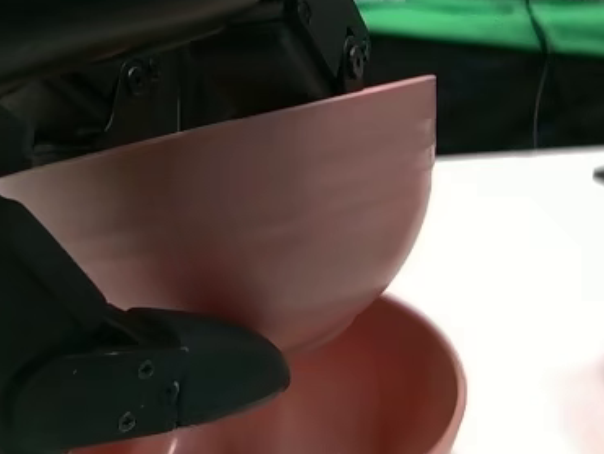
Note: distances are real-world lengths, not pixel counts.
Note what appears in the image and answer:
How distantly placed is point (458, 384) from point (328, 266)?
0.258ft

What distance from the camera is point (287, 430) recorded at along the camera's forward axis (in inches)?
9.32

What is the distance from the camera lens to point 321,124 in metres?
0.117

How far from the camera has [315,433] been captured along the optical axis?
0.236 metres

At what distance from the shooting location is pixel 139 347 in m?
0.104

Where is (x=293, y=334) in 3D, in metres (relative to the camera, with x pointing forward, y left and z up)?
(0.139, 0.002, -0.022)

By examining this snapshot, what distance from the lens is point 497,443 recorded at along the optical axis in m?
0.242

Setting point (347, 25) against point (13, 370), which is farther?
point (347, 25)

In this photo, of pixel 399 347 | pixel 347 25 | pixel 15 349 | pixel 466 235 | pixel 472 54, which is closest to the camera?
pixel 15 349

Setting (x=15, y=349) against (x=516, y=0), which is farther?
(x=516, y=0)

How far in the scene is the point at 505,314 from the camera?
325 millimetres

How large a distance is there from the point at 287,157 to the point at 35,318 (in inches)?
1.98

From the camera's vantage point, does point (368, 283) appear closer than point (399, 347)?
Yes

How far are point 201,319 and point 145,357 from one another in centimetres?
1.7

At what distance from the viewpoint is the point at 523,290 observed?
0.348 metres

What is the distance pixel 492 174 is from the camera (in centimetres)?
53.4

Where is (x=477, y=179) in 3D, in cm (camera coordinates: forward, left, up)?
(52.5, -14.1, 3.9)

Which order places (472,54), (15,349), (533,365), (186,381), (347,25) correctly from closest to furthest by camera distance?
1. (15,349)
2. (186,381)
3. (347,25)
4. (533,365)
5. (472,54)

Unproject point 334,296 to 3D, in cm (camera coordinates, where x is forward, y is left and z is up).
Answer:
(13.9, -0.7, -1.5)

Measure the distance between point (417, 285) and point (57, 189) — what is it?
0.254 metres

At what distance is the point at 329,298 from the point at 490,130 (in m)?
0.830

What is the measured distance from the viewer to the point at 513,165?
1.834 ft

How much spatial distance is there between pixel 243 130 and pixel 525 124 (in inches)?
34.50
